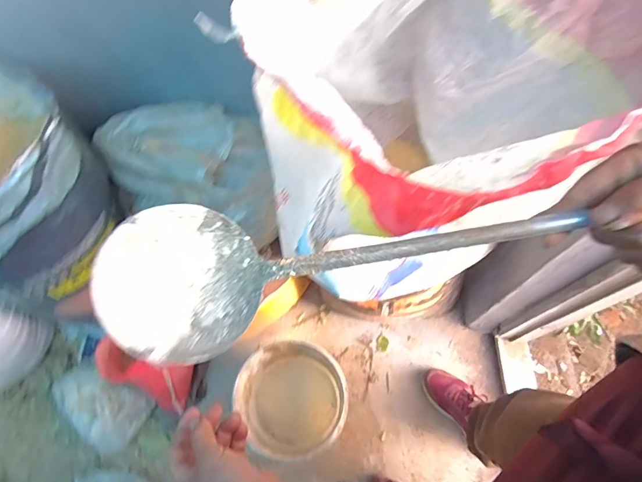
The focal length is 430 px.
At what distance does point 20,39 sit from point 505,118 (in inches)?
30.78

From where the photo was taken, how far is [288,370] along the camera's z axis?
47.81 inches

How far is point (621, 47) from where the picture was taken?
438mm

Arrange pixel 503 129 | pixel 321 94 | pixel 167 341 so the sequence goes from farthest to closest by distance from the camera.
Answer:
pixel 503 129 → pixel 321 94 → pixel 167 341

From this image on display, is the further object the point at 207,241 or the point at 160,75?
the point at 160,75

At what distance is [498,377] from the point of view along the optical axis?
47.17 inches

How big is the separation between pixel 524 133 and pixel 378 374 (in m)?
0.842

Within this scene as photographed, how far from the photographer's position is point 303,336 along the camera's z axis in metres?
1.270

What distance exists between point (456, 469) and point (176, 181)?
0.993 metres

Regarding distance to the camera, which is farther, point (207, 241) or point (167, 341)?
point (207, 241)

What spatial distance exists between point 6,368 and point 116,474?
1.444 ft

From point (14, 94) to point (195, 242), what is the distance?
27.39 inches

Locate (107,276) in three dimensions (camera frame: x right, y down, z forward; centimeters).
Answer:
(-13.7, 2.3, 27.5)

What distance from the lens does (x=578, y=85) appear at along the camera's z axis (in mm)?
491

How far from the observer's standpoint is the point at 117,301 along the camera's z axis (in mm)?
276

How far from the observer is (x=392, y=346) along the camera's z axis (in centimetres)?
125.9

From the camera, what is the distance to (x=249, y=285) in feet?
1.028

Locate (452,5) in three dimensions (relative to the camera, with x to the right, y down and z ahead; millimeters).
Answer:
(145, -260, 474)

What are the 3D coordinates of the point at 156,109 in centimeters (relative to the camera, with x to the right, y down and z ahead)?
(-32.3, -25.7, 84.4)

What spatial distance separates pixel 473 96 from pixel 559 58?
11.5 centimetres

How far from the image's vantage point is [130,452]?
1148 mm

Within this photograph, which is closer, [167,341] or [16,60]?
[167,341]

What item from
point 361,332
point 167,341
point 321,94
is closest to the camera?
point 167,341
